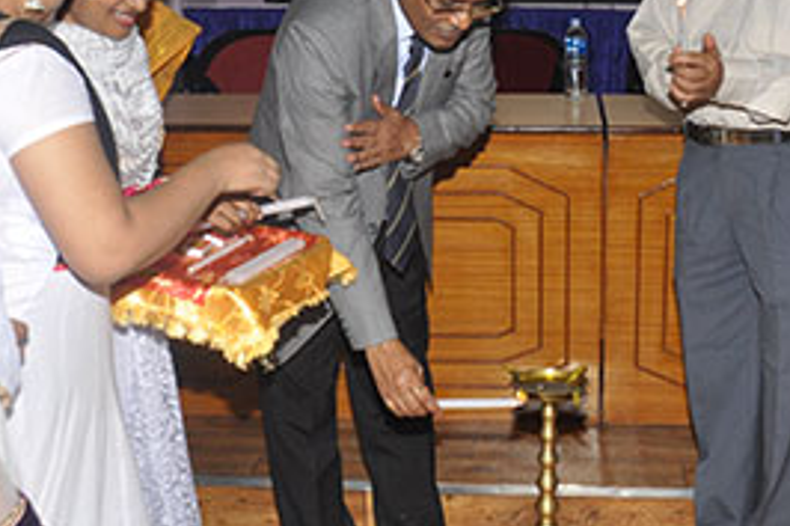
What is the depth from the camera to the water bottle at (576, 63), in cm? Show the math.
Opposite edges: (574, 17), (577, 98)
True span across the view ~ 25.7 cm
Span in the image = sqrt((577 - 574)**2 + (98 - 17)**2) = 81 px
Focal length ~ 1330 px
Depth = focal length * true span / span in the image = 1330 * 25.7 / 81 = 422.0 cm
